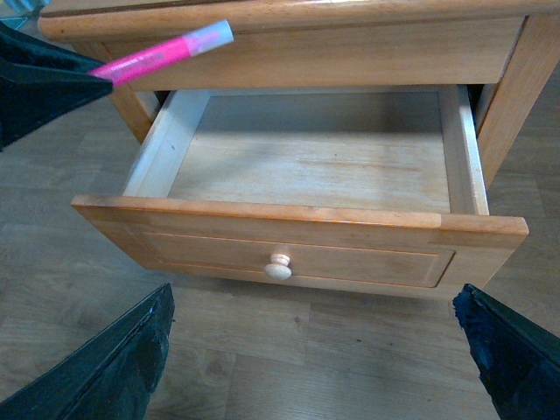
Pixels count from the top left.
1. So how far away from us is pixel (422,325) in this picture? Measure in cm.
59.3 centimetres
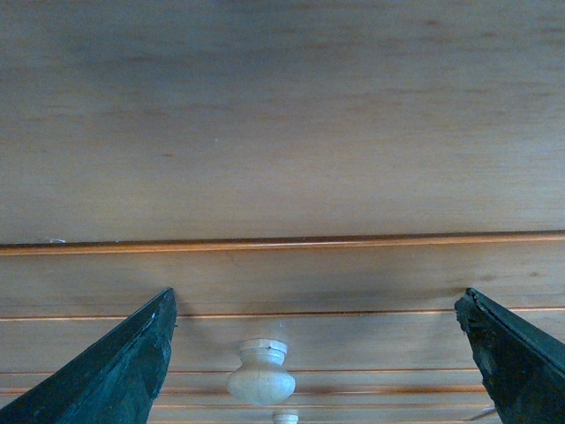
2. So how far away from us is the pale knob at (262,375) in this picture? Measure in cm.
12.3 centimetres
